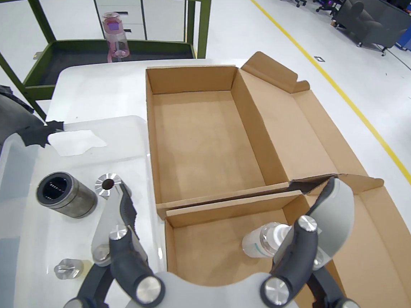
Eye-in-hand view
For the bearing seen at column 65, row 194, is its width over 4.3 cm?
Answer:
Yes.
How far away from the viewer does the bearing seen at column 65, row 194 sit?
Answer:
~22.5 cm.
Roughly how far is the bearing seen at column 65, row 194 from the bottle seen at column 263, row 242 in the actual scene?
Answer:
~27.1 cm.
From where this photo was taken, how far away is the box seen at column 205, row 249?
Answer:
~28.1 cm.
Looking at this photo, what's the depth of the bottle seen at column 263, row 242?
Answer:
~20.4 cm.
